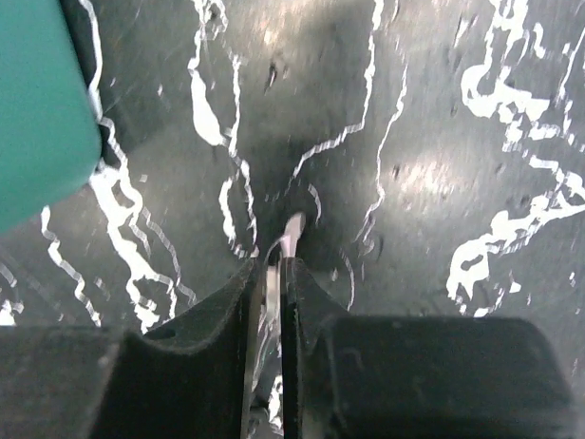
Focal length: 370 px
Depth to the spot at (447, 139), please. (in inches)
5.4 inches.
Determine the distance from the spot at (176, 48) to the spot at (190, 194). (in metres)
0.056 metres.
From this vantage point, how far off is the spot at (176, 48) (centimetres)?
13.5 centimetres.
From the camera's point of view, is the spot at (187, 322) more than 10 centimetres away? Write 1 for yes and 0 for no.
0
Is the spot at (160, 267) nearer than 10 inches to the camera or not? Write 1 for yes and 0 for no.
1
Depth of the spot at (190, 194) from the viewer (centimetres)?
15.8 centimetres.
